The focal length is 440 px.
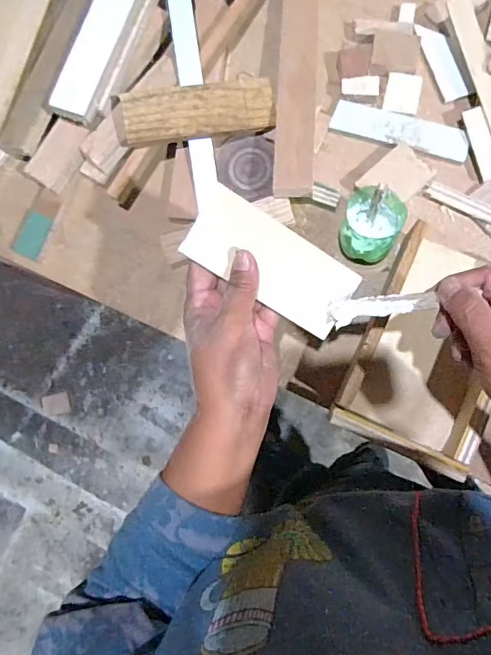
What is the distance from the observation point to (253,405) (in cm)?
30.7

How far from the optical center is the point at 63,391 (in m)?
1.254

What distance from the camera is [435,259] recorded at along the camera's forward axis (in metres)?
0.452

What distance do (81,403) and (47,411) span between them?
95mm

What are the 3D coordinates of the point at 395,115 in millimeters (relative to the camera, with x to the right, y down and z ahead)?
(163, -230, 486)

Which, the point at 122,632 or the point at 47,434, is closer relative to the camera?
the point at 122,632

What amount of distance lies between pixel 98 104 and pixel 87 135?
0.115ft

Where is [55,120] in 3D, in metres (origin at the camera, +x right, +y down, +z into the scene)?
(-0.209, -0.229, 0.505)

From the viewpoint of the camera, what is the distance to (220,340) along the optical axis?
29.8 centimetres

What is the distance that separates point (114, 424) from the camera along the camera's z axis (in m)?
1.238

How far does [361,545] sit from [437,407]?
0.185m

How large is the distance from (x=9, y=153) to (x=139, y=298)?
0.728 ft

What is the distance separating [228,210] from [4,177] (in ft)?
1.136

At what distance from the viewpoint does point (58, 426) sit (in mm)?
1234

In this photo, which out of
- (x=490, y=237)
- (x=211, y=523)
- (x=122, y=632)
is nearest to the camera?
(x=122, y=632)

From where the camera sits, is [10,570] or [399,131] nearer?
[399,131]

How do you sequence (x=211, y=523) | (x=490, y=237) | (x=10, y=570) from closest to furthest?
(x=211, y=523)
(x=490, y=237)
(x=10, y=570)

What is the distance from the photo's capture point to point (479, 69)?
463 millimetres

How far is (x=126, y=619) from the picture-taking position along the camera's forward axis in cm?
27.6

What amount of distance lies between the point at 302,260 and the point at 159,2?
1.258ft

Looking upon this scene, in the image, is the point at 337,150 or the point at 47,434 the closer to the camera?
the point at 337,150

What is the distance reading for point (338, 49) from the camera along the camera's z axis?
0.515 m

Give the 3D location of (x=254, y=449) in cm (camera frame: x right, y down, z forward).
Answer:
(0.6, 8.9, 31.9)
